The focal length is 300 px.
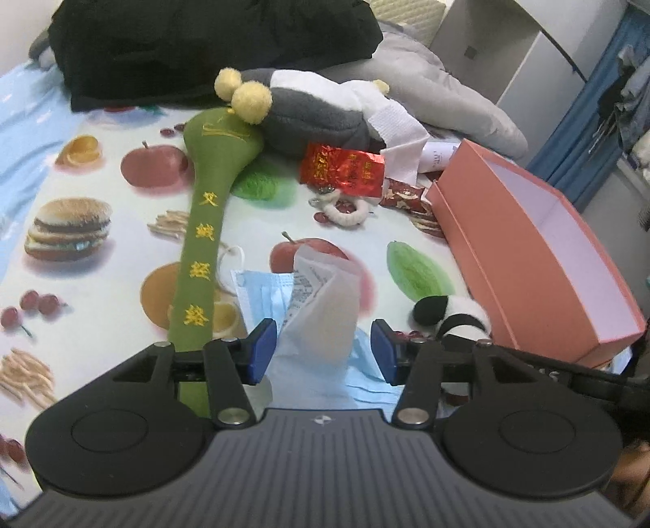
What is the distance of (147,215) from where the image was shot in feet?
0.845

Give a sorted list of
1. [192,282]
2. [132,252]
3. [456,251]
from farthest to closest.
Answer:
[456,251], [132,252], [192,282]

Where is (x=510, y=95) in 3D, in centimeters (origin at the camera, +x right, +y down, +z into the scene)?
(121.9, -105.0, 151.7)

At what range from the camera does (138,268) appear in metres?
0.219

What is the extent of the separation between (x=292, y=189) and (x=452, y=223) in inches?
8.85

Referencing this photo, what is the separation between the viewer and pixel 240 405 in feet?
0.206

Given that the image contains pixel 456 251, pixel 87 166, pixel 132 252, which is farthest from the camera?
pixel 456 251

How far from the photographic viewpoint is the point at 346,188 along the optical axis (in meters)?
0.364

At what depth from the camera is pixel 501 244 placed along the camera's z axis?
31.1 cm

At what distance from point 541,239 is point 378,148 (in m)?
0.249

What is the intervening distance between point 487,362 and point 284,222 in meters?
0.263

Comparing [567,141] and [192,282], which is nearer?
[192,282]

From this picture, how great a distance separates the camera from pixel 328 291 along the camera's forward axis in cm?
15.2

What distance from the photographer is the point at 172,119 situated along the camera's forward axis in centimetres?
37.2

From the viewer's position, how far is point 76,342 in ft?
0.519

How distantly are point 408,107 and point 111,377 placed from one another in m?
0.735

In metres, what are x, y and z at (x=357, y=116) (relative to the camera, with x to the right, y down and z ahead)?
(0.046, -0.190, 0.386)

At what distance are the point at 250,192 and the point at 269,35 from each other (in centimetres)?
31.1

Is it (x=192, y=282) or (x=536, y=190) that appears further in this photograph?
(x=536, y=190)

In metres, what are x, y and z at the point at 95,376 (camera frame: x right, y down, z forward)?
(-0.156, 0.083, 0.151)

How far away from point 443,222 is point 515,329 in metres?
0.198

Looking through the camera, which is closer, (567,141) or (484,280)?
(484,280)

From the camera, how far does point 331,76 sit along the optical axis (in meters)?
0.509
